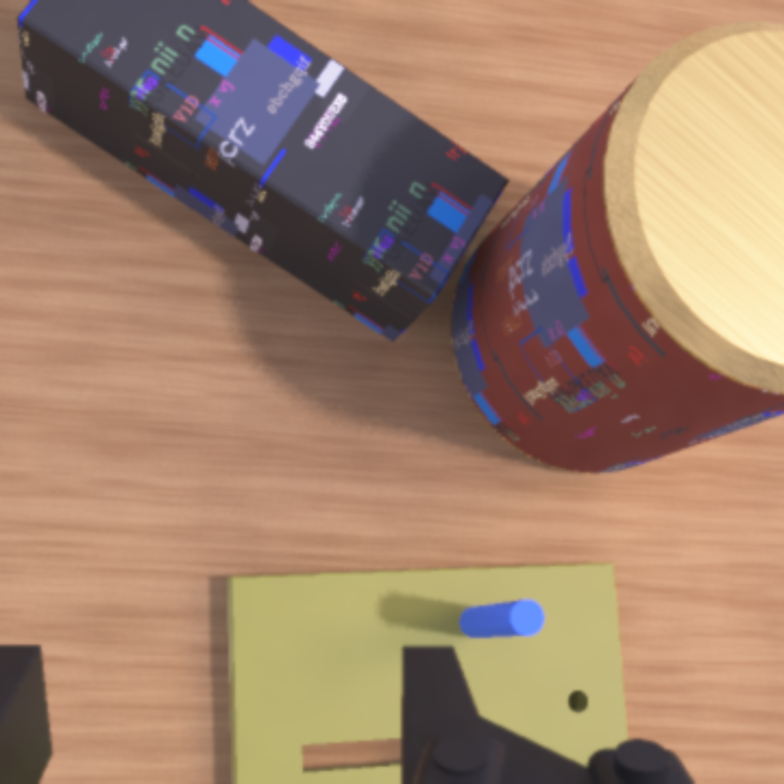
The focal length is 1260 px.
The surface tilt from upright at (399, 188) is 90 degrees.
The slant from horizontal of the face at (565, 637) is 0 degrees.
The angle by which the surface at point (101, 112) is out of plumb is 0 degrees.
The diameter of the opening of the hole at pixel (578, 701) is 0.5 cm.
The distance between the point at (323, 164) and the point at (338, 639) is 11.1 cm.
